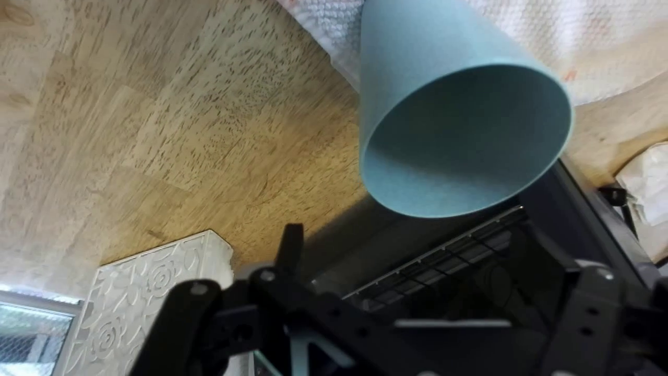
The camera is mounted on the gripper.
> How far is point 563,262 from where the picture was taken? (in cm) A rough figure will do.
Around 13 cm.
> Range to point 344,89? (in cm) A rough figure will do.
I'd estimate 30 cm.
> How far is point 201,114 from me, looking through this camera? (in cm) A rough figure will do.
Approximately 30 cm.
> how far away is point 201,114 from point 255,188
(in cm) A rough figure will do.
Around 10 cm, point to point.
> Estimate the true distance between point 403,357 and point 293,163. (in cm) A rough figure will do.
~29 cm
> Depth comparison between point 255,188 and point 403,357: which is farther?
Point 255,188 is further away.
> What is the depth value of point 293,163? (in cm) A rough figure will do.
Depth: 35 cm.
